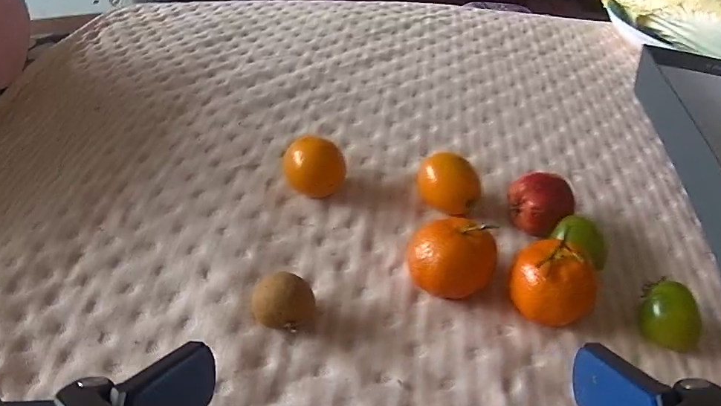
**Question:** If the small fruit located at (313, 163) is dragged toward the orange fruit located at (449, 253), which side of the small fruit located at (313, 163) leads, left or right?
(1) right
(2) left
**Answer:** (1)

**Question:** Once the picture is rotated 180 degrees, which would have the smaller top-origin y pixel value, the small fruit located at (313, 163) or the orange fruit located at (449, 253)?
(1) the small fruit
(2) the orange fruit
**Answer:** (2)

**Question:** If the arm was aimed at the small fruit located at (313, 163) but stopped at the orange fruit located at (449, 253), on which side of its target did it miss, right or left?
(1) right
(2) left
**Answer:** (1)

